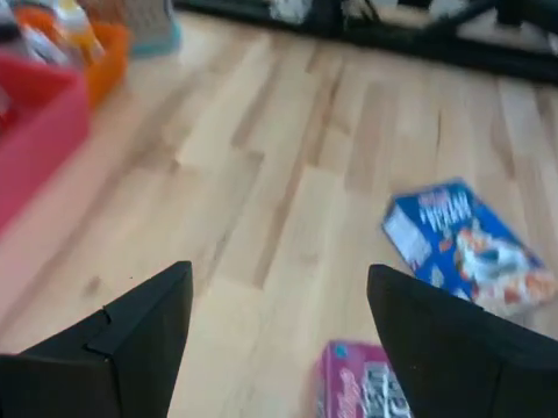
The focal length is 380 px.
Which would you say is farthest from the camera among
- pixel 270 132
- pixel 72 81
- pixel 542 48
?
pixel 542 48

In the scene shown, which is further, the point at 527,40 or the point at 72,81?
the point at 527,40

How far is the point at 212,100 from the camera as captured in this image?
1.511 ft

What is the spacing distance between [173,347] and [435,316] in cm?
5.8

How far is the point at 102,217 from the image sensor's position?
330 millimetres

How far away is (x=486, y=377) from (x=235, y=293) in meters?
0.25

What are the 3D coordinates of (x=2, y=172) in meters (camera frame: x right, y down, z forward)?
(-0.222, -0.030, 0.283)

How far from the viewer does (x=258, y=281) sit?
0.31m

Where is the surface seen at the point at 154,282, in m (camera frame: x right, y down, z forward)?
(-0.030, 0.018, 0.087)

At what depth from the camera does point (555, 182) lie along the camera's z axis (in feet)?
1.41

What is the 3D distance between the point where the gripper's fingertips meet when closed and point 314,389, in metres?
0.18

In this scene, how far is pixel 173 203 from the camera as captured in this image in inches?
13.75

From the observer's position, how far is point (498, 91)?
54.1cm

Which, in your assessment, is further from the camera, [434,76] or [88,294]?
[434,76]

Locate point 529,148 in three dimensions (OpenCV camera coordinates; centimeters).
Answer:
(29.2, -7.1, 46.5)

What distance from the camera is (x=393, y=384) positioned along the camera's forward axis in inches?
9.02

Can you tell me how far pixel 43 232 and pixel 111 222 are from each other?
0.06 metres

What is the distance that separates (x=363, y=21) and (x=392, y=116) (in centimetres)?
20.5

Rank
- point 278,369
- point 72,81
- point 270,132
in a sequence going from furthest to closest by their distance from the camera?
point 270,132, point 72,81, point 278,369

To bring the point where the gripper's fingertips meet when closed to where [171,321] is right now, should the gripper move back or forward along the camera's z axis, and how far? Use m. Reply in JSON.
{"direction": "back", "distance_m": 0.026}

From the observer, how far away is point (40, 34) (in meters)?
0.44

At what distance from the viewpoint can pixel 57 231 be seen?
1.030 ft

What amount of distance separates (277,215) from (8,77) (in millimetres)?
318

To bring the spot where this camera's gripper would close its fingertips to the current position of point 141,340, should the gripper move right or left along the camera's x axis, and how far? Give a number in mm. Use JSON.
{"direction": "left", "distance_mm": 26}

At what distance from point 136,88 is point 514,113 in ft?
1.59

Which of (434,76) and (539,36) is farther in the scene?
(539,36)

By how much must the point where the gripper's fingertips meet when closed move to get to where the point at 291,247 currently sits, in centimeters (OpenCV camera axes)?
(0.9, 1.4, 22.3)
